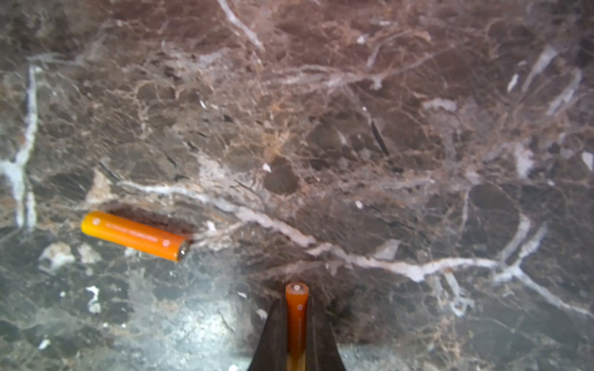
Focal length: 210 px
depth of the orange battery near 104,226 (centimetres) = 8.9
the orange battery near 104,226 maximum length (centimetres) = 4.5
